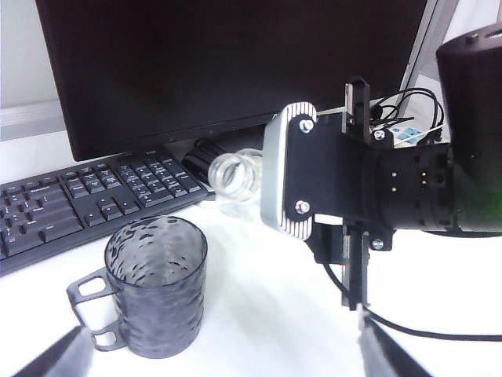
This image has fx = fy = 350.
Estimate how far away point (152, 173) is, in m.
0.472
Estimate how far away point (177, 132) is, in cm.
43.5
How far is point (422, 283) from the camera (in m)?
0.403
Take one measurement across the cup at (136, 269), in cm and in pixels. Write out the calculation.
Physical size ≈ 11.0 cm
Edge pixels: (131, 351), (140, 220)
Size in the image = √((140 − 131)² + (351 − 220)²) = 131 px
